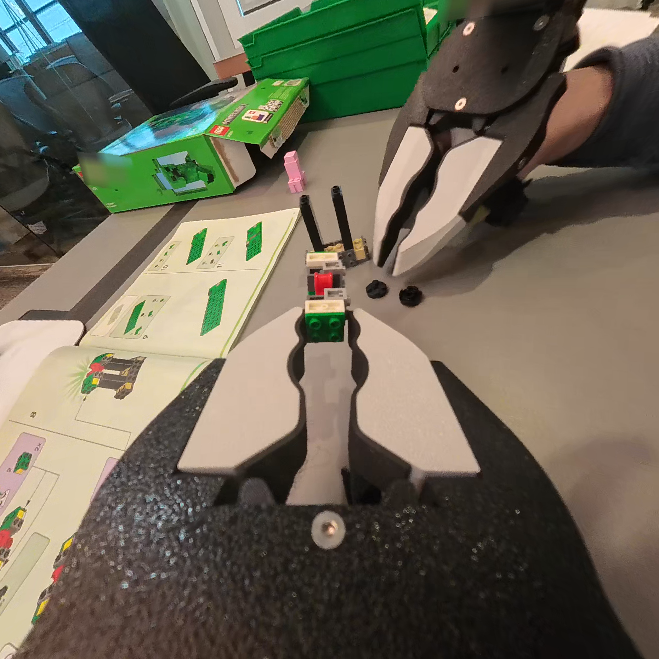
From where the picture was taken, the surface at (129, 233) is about 42.2 cm away.
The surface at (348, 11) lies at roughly 37.8 cm from the camera.
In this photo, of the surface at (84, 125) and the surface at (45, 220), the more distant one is the surface at (84, 125).
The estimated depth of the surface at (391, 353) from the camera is 9.9 cm.
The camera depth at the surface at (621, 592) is 10.2 cm.
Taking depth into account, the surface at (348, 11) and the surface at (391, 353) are 50.8 cm apart.
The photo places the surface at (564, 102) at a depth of 17.9 cm.
